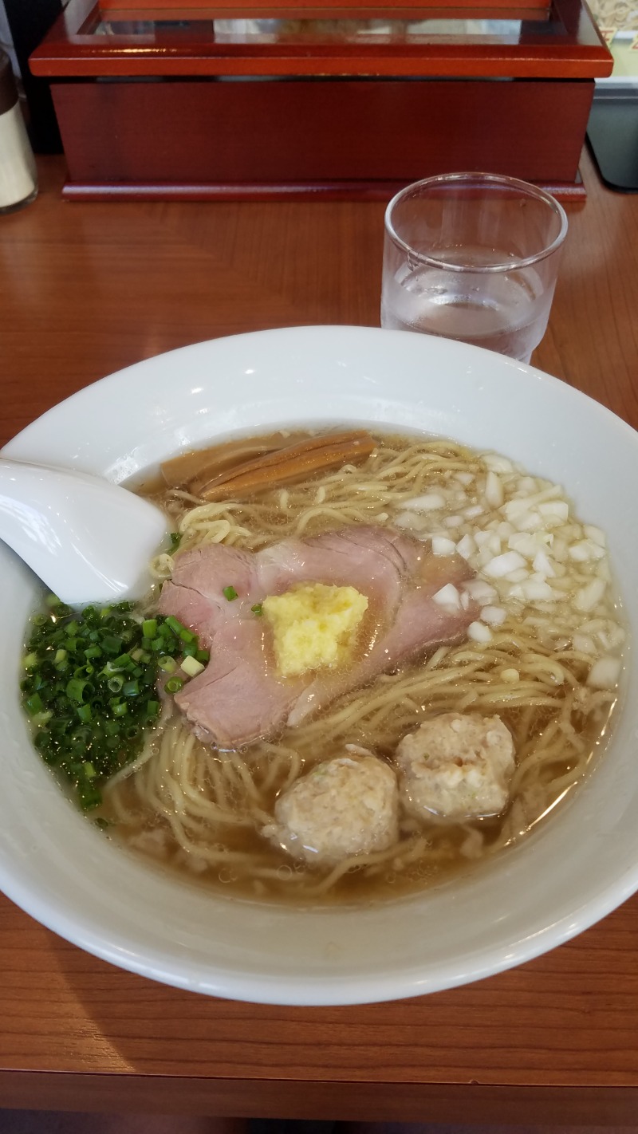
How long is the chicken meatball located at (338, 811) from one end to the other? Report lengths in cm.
4

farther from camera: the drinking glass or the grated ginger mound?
drinking glass

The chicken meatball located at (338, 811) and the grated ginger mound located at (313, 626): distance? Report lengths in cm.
7

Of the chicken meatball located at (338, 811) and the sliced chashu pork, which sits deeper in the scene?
sliced chashu pork

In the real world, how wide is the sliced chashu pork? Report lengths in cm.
6

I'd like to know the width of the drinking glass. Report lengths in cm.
7

